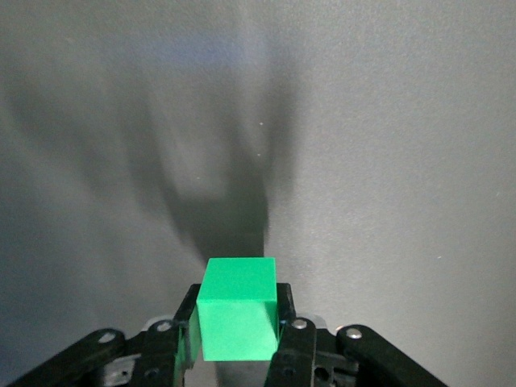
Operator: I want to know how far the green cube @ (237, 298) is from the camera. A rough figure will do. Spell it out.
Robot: fourteen centimetres
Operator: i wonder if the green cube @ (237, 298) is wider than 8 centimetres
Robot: no
